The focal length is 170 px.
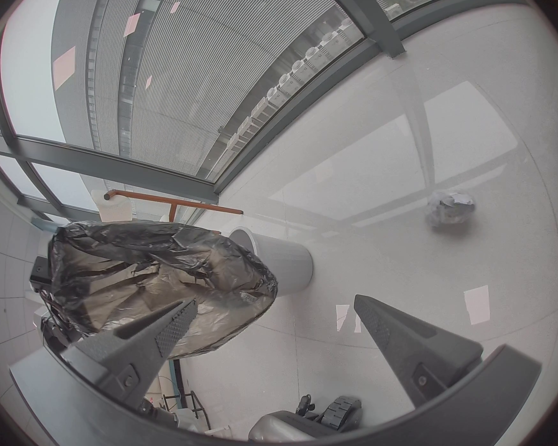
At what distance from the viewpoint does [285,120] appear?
0.717 metres

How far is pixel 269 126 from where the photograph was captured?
763 millimetres

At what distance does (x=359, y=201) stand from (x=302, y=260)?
0.761ft

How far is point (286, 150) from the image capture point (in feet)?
2.353

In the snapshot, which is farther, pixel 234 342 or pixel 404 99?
pixel 234 342

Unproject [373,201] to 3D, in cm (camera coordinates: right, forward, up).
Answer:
(24.5, 39.8, 5.4)

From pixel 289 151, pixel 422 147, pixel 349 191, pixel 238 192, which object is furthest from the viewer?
pixel 238 192

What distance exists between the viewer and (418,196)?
31.2 cm

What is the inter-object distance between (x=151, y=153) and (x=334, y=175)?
44.42 inches

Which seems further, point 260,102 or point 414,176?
point 260,102

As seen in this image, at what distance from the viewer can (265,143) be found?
0.838 m

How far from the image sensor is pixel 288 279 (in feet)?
1.441

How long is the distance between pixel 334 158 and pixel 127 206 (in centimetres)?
90.5

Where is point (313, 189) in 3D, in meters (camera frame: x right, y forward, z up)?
(0.121, 0.562, 0.114)

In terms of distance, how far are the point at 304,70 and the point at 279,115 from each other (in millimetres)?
238

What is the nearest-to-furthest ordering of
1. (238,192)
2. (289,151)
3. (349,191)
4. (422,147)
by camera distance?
(422,147), (349,191), (289,151), (238,192)

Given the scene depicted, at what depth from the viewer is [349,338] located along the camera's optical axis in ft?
1.219

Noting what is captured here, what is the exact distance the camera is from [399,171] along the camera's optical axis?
35.1 centimetres

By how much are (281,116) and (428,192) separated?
681 mm

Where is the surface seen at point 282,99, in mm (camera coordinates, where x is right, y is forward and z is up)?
(21, 691, 599)

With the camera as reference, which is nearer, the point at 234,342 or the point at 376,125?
the point at 376,125

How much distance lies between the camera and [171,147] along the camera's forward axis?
0.869m

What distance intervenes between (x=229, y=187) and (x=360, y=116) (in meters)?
0.929
